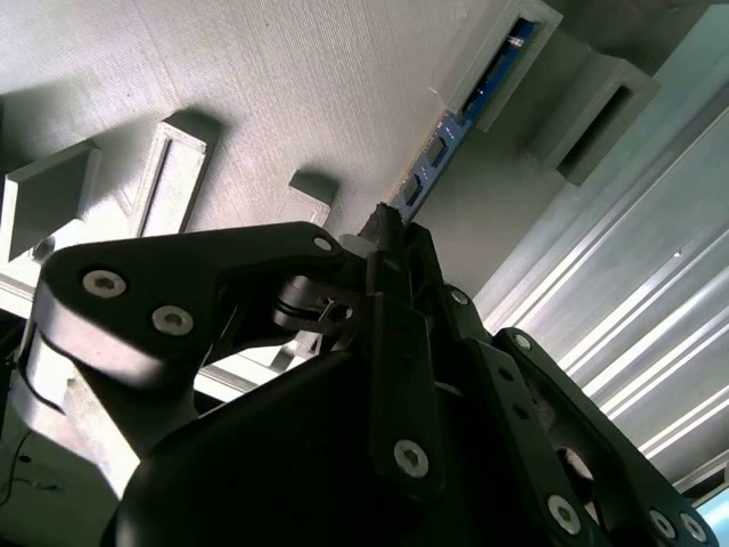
Query: I'd like the distance from the camera to the grey tray near (286, 80).
1. 307 mm 2. 152 mm 3. 216 mm 4. 437 mm
Result: 2
Query: I'd like the distance from the camera to the spot at (193, 354).
1. 122 mm 2. 70 mm
Result: 2
Query: I'd like the distance from the camera to the spot at (292, 42).
1. 146 mm 2. 82 mm
Result: 1
Query: I'd like the distance from the camera to the spot at (698, 294).
1. 344 mm 2. 63 mm 3. 110 mm 4. 195 mm
Result: 4
Query: I'd like the distance from the camera to the spot at (21, 277).
1. 209 mm 2. 99 mm
Result: 1
